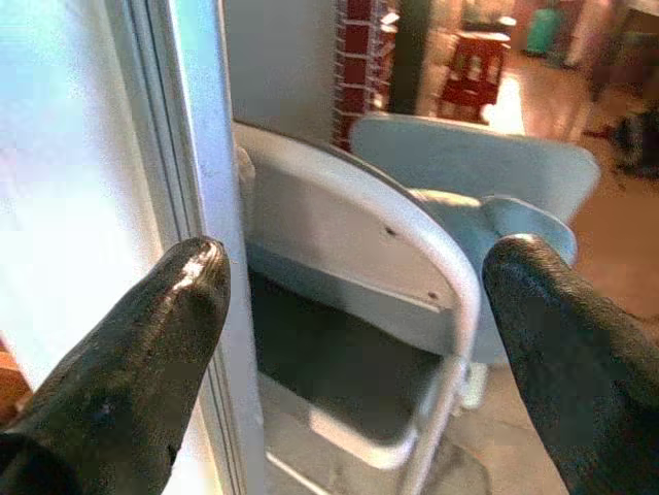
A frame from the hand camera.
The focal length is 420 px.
Input: Tell me whether the surface at 104,84 is closer to the camera than the surface at 399,199. (Y/N)
Output: Y.
Input: Is the surface at 39,253 nearer to the camera than the surface at 449,456, or the other way round? Reply in plain English.
Output: The surface at 39,253 is the nearer one.
Input: Looking at this photo, would you say the surface at 627,363 is nearer to the camera than the surface at 400,223? (Y/N)
Output: Y.
Input: what is distance of the surface at 122,119 to the camera
Reply in plain English.
Output: Around 7.2 in.
